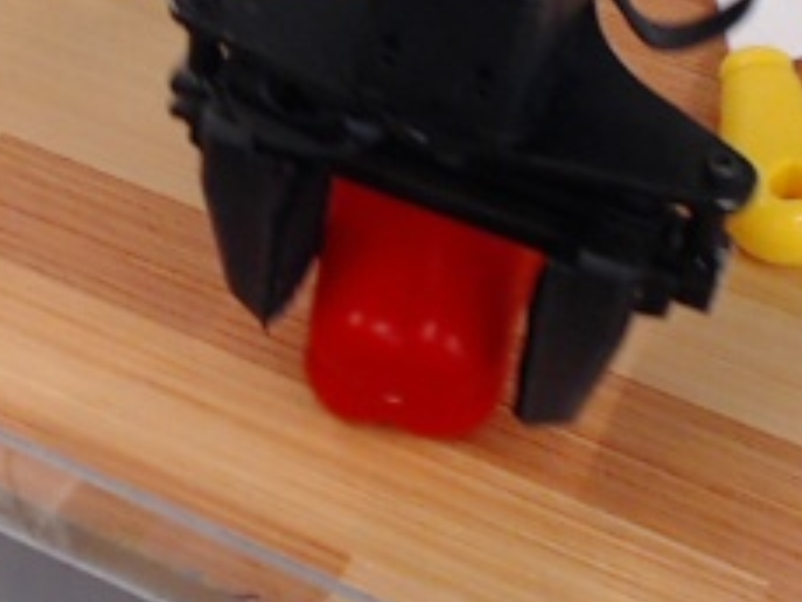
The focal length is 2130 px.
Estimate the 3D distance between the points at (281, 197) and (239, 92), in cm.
2.1
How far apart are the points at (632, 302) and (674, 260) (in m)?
0.010
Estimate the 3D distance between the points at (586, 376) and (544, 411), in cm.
1.6
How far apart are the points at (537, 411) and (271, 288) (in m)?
0.053
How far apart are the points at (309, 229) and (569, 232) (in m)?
0.065
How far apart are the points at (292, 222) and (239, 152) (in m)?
0.029
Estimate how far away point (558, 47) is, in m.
0.351
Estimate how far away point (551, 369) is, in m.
0.368
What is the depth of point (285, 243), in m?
0.389
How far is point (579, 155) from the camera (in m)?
0.342
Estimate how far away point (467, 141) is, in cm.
34.4
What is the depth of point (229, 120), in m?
0.365
